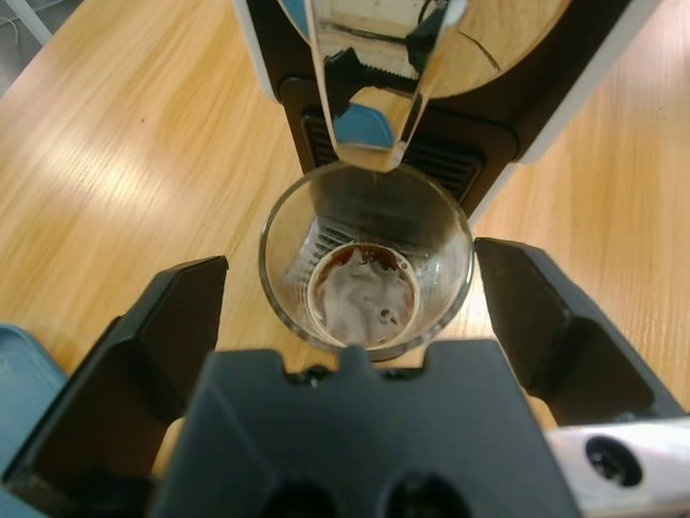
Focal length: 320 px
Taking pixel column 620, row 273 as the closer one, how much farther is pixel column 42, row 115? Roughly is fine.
0.07 m
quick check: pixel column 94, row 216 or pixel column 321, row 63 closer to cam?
pixel column 321, row 63
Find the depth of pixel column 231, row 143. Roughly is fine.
0.26 m
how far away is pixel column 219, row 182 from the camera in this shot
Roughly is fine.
0.25 m
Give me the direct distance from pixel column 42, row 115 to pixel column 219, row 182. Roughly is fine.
0.18 m
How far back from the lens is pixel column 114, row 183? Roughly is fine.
0.25 m
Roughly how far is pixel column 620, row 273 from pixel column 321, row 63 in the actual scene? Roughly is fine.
0.25 m
